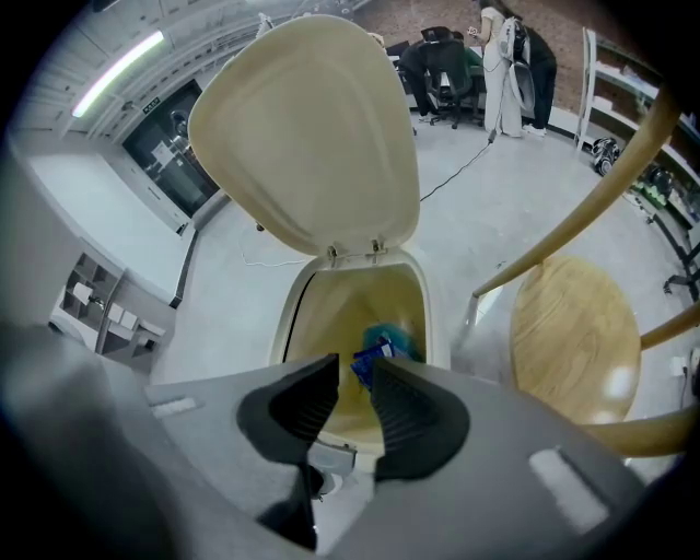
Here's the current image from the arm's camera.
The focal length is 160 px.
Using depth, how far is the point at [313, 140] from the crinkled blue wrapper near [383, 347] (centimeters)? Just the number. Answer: 46.9
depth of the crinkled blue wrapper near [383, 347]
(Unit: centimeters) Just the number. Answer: 44.1
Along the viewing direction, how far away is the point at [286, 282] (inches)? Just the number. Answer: 33.2
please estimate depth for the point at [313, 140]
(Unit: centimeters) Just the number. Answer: 9.8
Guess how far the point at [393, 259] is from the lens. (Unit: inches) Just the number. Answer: 8.5
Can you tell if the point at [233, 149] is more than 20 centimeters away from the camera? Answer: No.
